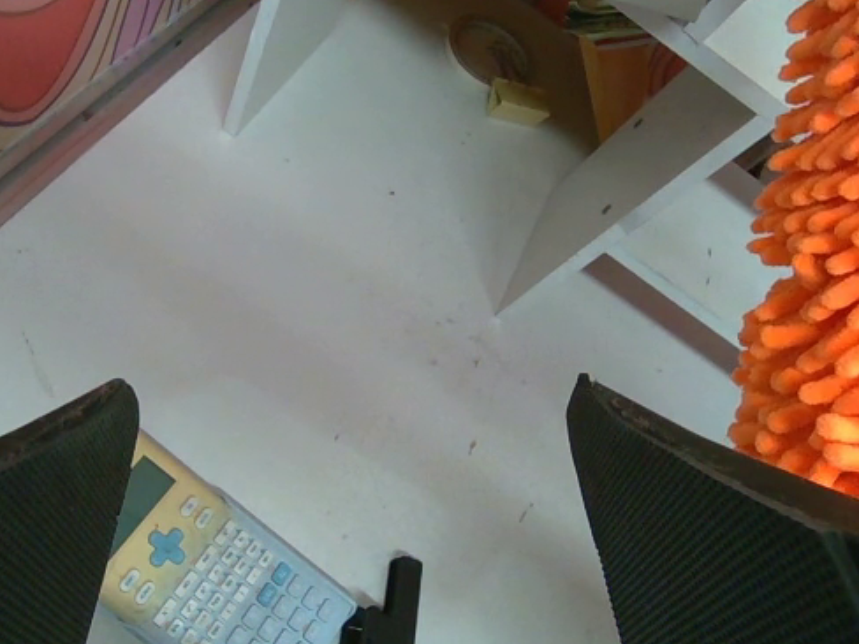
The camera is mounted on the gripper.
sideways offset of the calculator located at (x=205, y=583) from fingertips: 7.8 cm to the left
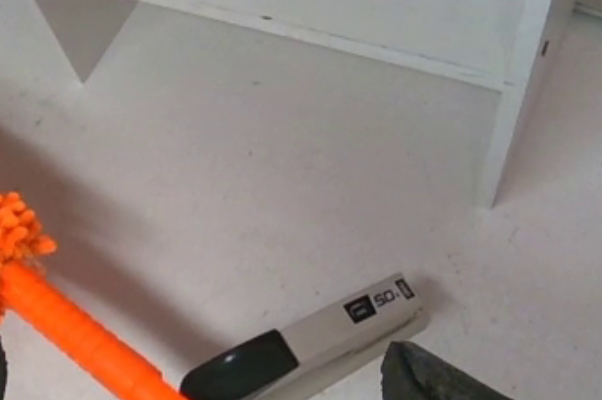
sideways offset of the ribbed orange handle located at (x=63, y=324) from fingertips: 7.0 cm to the left
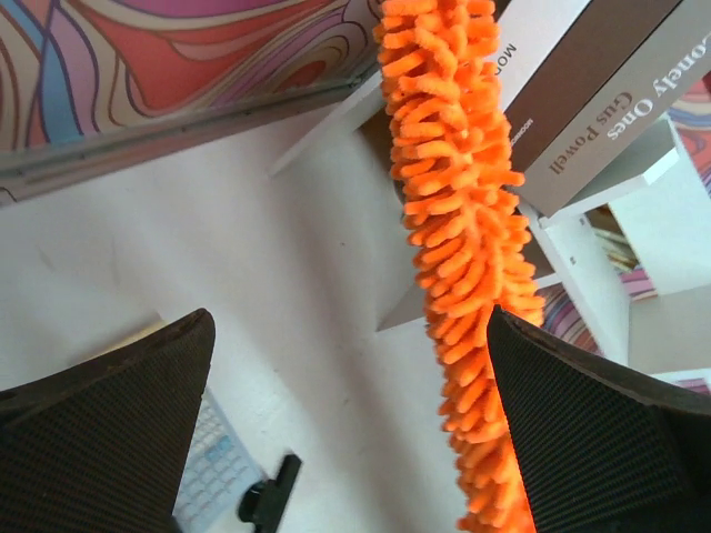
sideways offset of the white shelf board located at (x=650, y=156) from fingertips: 23.9 cm to the right
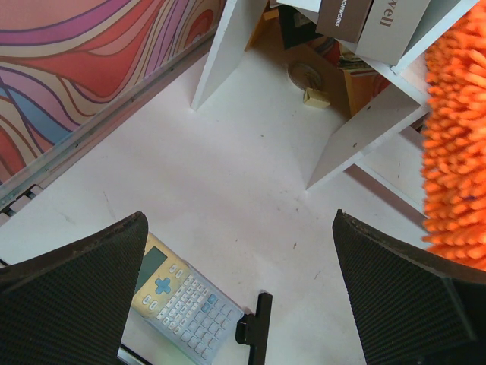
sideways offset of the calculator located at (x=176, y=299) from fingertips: 7.9 cm to the left
